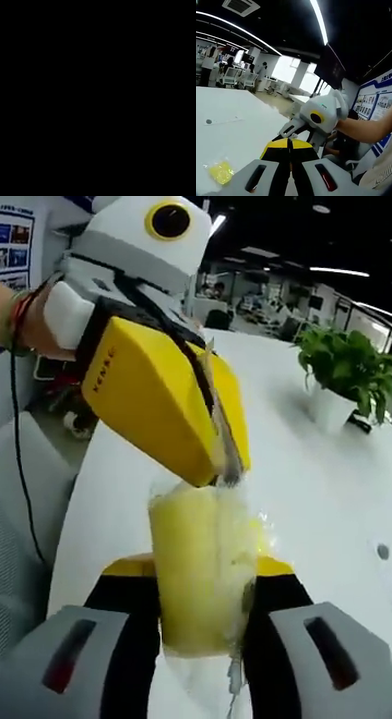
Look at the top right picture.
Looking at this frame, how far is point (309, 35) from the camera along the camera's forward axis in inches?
102.47

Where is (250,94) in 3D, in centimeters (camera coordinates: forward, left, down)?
(107.4, 59.1, -4.8)

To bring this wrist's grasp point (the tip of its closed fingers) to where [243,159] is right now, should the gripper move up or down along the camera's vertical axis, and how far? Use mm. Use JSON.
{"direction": "down", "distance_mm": 217}

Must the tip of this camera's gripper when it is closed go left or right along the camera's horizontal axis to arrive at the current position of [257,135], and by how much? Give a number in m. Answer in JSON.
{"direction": "left", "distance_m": 0.211}

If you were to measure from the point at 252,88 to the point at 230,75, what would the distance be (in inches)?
63.88

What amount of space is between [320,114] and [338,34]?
2760 mm

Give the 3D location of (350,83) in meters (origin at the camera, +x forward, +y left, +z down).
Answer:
(3.984, -3.125, -0.817)

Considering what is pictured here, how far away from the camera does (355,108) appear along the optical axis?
3151mm

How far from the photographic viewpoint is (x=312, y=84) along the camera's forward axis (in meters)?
5.006

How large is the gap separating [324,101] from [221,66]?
3.176 meters

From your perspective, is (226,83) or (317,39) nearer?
(226,83)

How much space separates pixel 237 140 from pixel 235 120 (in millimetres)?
184

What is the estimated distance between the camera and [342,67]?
973mm

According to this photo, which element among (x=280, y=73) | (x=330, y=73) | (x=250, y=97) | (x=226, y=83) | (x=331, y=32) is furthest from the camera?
(x=280, y=73)

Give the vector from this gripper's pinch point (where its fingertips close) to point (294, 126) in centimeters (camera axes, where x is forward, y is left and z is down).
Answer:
(5.2, -0.9, 1.0)

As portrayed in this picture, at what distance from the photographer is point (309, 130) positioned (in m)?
0.187

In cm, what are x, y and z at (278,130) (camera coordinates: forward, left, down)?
(60.8, 11.6, 24.3)

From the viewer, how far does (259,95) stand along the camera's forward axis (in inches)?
148.89

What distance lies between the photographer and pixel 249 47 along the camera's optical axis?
17.397 ft

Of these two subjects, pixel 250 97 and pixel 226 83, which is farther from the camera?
pixel 226 83

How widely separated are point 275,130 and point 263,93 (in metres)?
3.937

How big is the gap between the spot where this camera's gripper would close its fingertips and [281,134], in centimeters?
5.5

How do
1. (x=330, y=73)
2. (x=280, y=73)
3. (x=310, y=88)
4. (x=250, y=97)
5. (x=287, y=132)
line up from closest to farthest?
(x=287, y=132)
(x=330, y=73)
(x=250, y=97)
(x=310, y=88)
(x=280, y=73)

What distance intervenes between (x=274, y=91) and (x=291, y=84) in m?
1.207

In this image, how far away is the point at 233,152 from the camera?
25.5cm

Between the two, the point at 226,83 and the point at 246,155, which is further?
the point at 226,83

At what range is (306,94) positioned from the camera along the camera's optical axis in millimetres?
4991
